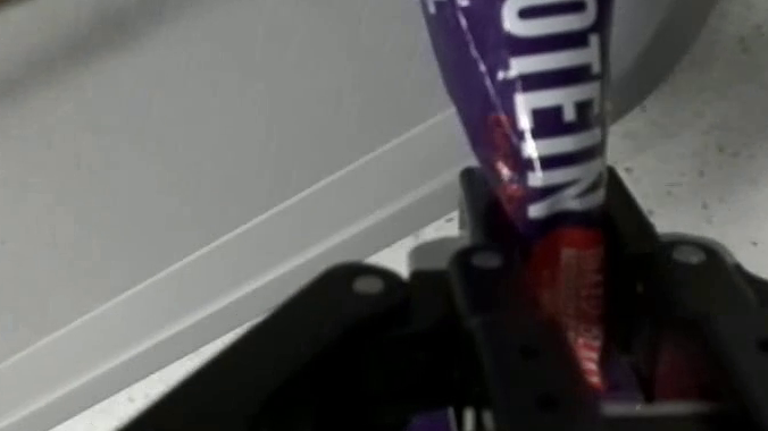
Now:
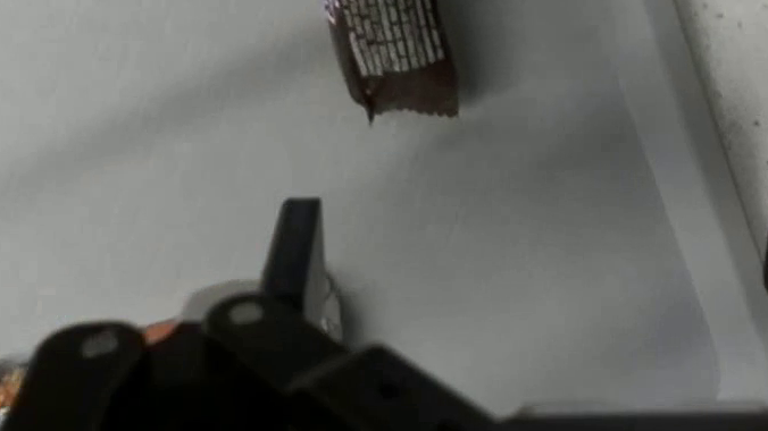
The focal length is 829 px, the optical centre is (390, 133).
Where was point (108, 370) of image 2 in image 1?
on the gripper
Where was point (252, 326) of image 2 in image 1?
on the gripper
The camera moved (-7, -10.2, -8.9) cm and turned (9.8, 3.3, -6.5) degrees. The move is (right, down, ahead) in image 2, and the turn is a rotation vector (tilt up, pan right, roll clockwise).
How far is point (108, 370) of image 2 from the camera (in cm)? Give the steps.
In image 1: it moves with the camera, so can't triangulate
Depth ≈ 10.1 cm
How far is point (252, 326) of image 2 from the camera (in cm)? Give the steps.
In image 1: it moves with the camera, so can't triangulate
Depth ≈ 10.9 cm
